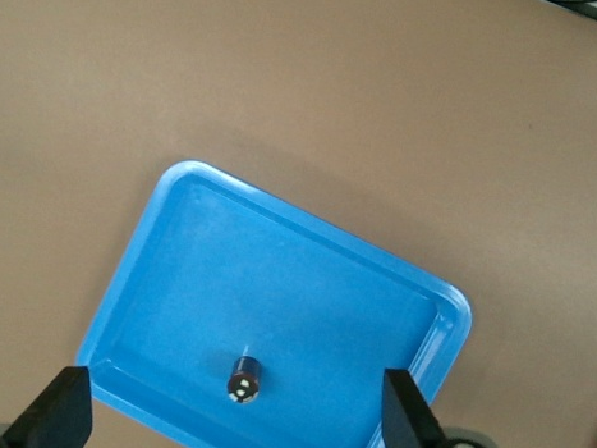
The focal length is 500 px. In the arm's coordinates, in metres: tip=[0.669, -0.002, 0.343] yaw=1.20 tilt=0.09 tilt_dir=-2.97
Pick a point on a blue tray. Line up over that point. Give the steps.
Blue tray: pixel (289, 266)
Where the gripper would land: (274, 264)
Offset right in the image ≈ 0.015 m
Offset up in the image ≈ -0.003 m
Image right, in the arm's axes = (cos(yaw), sin(yaw)) = (cos(1.20), sin(1.20)) = (0.362, 0.932)
Image up, in the arm's axes = (-sin(yaw), cos(yaw)) = (-0.932, 0.362)
Move = offset right × image right + offset up × image up = 0.015 × (0.362, 0.932) + (-0.003) × (-0.932, 0.362) = (0.008, 0.013) m
Target = tip + move = (0.669, -0.002) + (0.008, 0.013) = (0.677, 0.011) m
Distance to move = √(0.008² + 0.013²) = 0.015 m
Lined up before moving (within 0.02 m)? 0.015 < 0.02, so yes
